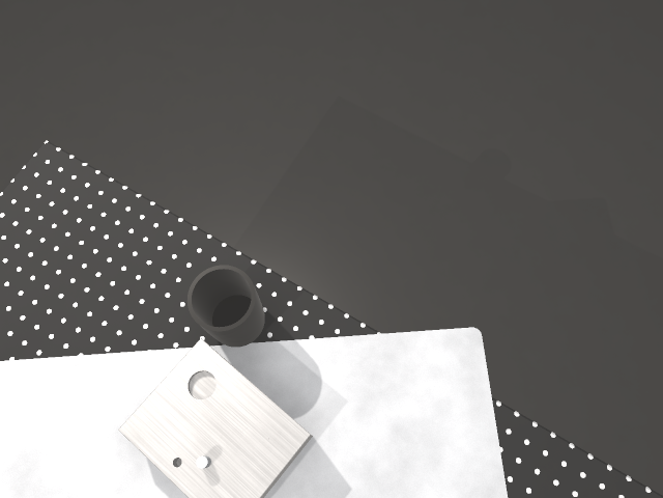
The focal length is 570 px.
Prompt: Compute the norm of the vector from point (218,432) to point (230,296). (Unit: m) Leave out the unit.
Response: 0.14

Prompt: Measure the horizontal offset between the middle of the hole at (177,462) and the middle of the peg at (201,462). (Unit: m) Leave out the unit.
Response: 0.02

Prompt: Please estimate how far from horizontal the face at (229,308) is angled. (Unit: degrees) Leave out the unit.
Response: 0

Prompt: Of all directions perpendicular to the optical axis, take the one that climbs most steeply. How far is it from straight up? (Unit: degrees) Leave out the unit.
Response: 70

